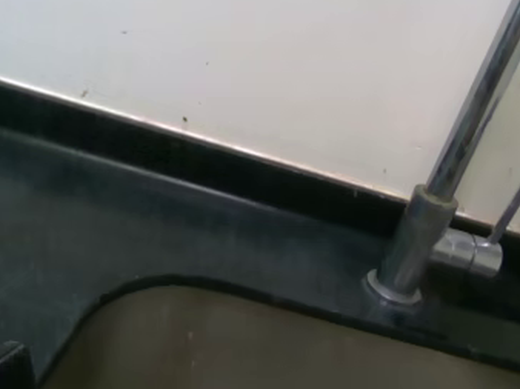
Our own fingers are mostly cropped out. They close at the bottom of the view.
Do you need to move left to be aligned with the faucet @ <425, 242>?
No.
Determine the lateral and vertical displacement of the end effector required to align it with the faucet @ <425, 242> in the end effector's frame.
Right by 11.8 cm, then down by 15.1 cm.
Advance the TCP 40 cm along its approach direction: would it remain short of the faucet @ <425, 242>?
No.
